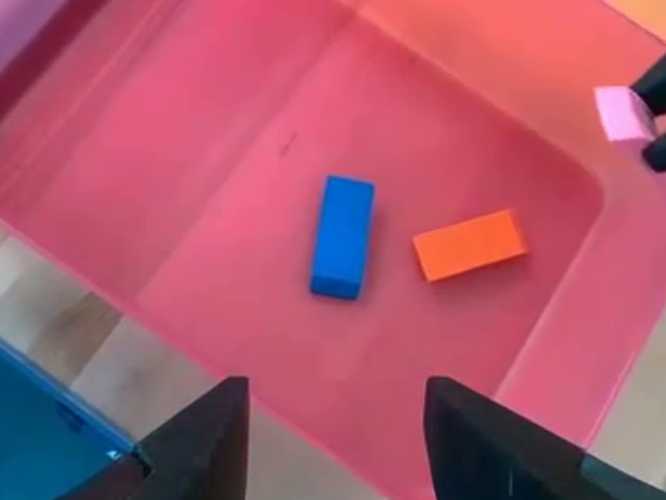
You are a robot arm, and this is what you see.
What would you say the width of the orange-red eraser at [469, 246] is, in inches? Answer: 0.8 inches
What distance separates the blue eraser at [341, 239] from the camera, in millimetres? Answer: 241 millimetres
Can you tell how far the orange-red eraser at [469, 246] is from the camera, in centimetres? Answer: 24.6 centimetres
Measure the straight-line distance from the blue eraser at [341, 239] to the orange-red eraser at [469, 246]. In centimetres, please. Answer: 5.4 centimetres
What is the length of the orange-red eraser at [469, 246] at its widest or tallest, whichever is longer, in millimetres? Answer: 47 millimetres
